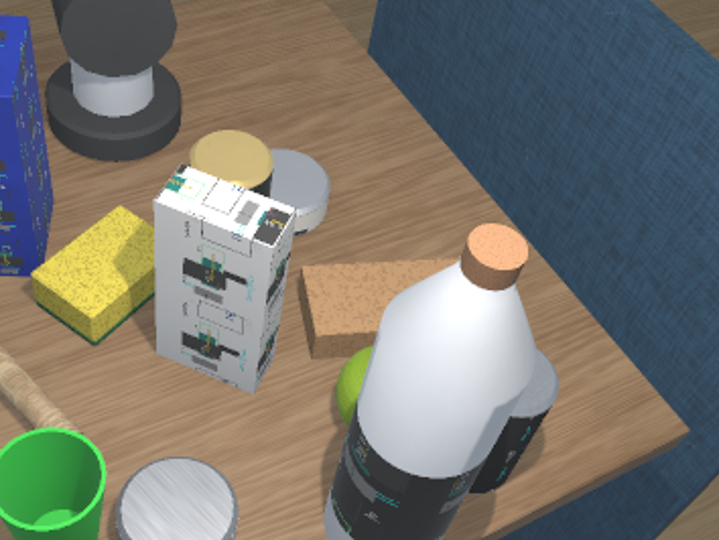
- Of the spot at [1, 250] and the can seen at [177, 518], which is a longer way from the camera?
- The spot at [1, 250] is more distant.
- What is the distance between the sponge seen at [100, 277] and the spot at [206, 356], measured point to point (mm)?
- Best guess: 107 millimeters.
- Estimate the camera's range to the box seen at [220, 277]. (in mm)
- Estimated at 665 millimeters.
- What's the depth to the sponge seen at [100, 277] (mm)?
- Approximately 757 millimeters.
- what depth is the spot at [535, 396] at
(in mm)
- I'd estimate 649 millimeters.
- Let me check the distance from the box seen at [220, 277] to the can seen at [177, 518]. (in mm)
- They're about 170 millimeters apart.
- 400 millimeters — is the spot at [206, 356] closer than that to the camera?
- no
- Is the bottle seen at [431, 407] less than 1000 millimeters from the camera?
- yes
